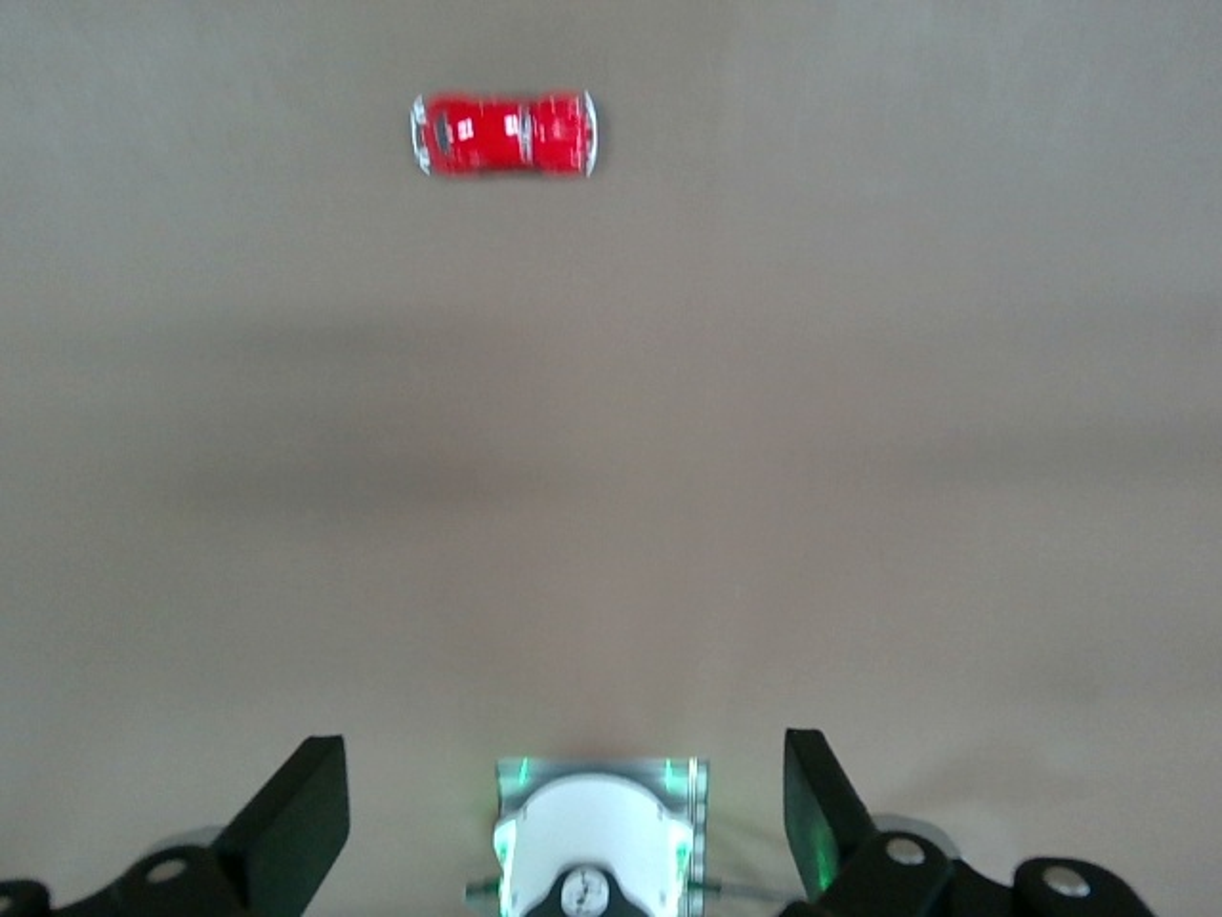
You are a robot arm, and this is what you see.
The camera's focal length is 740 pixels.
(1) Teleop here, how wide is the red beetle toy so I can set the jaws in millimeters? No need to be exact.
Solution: 44
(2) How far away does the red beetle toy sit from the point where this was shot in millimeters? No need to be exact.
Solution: 457
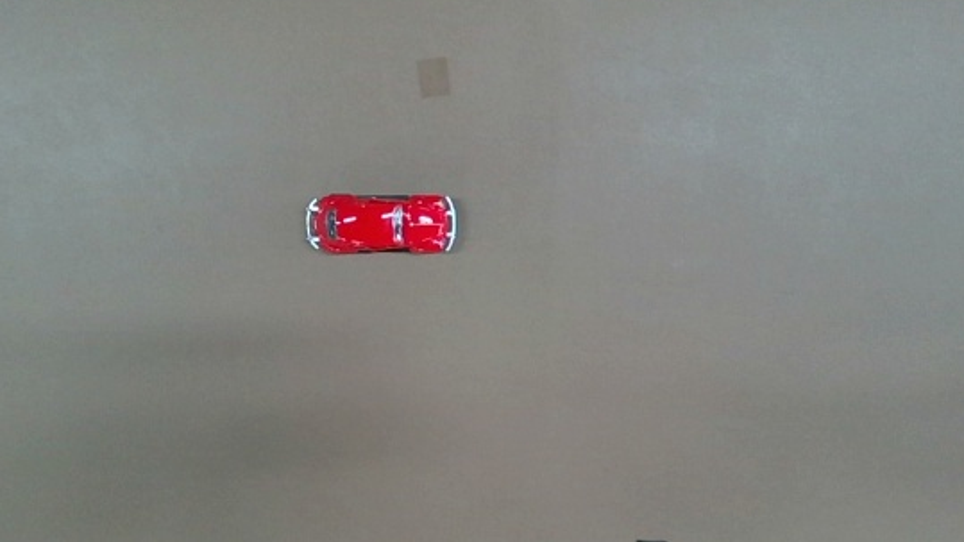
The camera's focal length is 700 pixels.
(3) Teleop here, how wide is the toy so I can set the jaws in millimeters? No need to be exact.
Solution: 41
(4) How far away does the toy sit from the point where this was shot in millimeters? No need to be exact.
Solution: 534
